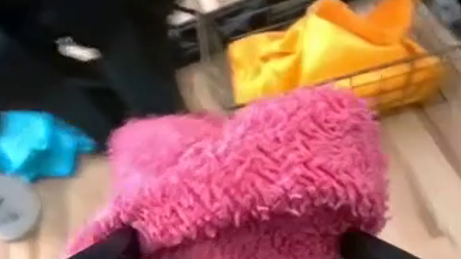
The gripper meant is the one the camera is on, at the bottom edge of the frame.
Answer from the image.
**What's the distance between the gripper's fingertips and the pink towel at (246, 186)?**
I estimate 2 centimetres.

